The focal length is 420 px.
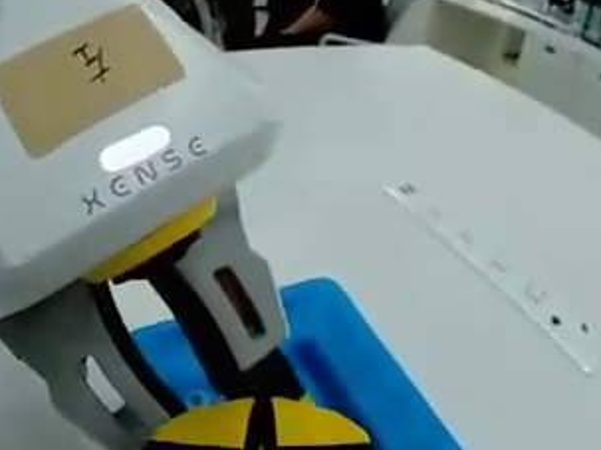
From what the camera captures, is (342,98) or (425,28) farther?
(425,28)

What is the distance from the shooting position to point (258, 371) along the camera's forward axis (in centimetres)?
13.3

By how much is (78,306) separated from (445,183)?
1.379 feet

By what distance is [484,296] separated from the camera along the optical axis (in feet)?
1.047

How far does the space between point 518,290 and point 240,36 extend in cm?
234.3

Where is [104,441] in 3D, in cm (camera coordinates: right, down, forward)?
(-5.7, 6.7, 10.5)

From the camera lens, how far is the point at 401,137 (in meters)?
0.527

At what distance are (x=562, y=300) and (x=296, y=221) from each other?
10.07 inches

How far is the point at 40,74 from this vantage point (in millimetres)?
44

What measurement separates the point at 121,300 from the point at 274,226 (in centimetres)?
14.2

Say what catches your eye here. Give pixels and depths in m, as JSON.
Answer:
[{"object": "white socket strip", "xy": [490, 264], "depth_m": 0.351}]

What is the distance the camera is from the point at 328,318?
0.242m

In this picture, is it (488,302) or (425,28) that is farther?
(425,28)

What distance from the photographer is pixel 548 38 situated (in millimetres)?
2004

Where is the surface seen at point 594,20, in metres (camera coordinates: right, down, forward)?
(3.563, -2.291, 3.631)

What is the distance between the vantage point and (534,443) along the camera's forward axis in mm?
217

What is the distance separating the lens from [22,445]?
173 mm

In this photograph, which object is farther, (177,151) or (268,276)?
(268,276)
